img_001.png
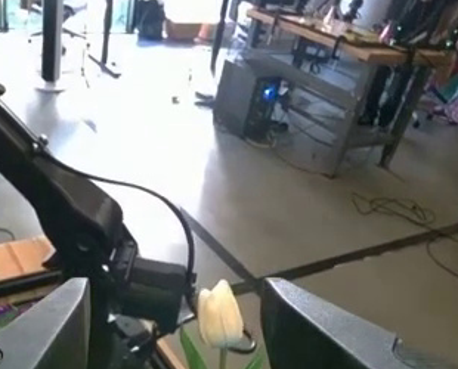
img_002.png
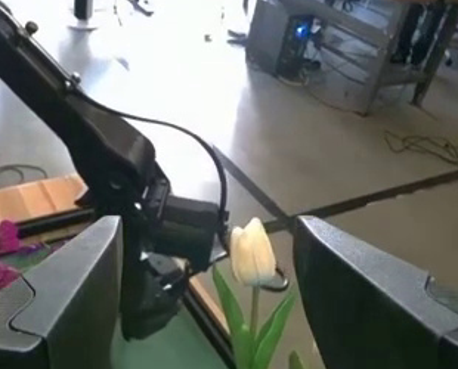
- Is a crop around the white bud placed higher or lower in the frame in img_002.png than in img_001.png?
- Higher.
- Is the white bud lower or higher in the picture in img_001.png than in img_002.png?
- Lower.
